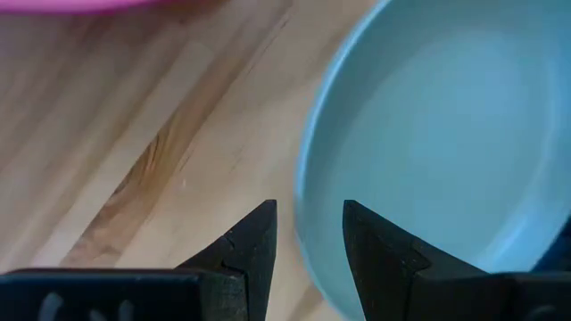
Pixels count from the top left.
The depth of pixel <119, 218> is 10.8 cm.
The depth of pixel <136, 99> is 9.9 cm.
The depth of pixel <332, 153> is 12.7 cm.
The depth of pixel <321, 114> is 11.2 cm.
